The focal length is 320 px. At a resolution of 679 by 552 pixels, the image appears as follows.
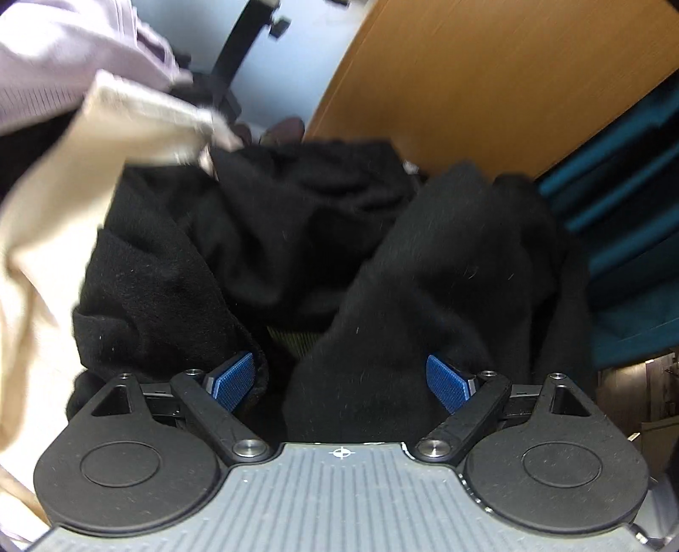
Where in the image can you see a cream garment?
(64, 203)

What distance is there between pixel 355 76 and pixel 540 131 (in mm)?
221

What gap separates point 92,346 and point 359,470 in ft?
0.382

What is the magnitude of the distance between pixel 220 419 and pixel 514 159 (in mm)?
395

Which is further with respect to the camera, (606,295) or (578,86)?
(606,295)

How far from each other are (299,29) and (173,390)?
2.835ft

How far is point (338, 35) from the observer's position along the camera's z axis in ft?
1.995

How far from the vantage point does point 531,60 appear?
0.217 m

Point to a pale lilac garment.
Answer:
(54, 64)

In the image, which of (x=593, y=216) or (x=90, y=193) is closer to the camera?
(x=90, y=193)

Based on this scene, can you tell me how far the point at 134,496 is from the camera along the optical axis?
0.127 feet

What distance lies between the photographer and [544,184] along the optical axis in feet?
1.080

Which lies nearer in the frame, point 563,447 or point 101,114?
point 563,447

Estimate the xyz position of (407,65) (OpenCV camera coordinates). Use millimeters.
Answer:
(72, -223, 272)

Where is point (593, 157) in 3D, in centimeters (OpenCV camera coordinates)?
(30.7, -14.5, 26.6)

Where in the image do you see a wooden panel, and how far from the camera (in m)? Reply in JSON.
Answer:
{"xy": [487, 81], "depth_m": 0.257}

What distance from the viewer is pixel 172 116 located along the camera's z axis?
14.7cm

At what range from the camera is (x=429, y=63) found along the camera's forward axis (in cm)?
26.3

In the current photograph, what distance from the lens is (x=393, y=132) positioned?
34.5 cm

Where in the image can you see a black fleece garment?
(382, 262)

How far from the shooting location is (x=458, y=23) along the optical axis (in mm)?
214
